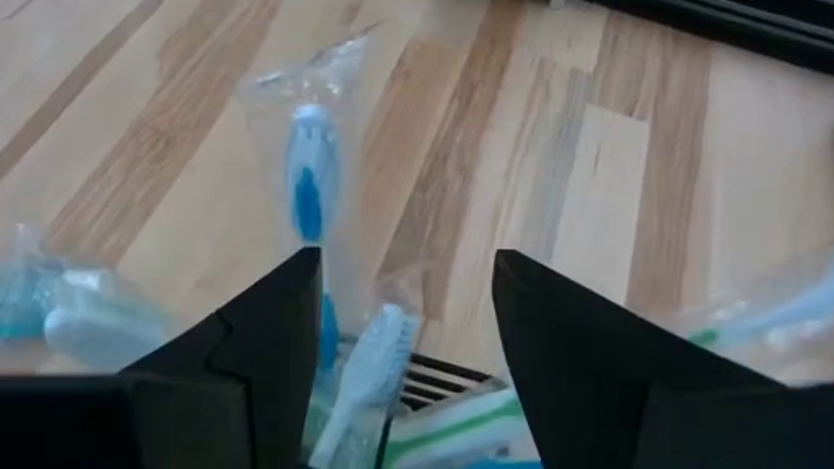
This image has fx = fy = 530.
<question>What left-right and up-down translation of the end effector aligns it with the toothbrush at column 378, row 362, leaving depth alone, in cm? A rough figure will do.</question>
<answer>0 left and 5 down</answer>
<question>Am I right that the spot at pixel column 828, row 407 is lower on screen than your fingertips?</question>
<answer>yes</answer>
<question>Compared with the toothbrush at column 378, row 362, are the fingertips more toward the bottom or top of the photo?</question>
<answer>top</answer>
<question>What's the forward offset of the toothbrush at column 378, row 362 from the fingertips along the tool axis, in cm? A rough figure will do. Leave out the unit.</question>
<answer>3</answer>
